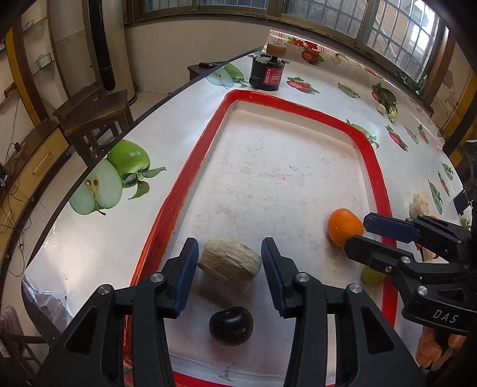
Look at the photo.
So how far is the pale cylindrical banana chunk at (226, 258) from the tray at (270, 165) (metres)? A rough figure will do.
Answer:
~0.12 m
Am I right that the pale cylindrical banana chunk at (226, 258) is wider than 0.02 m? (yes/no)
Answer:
yes
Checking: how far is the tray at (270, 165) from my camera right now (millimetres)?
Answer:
~186 mm
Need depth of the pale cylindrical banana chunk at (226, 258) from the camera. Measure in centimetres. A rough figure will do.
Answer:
~10 cm
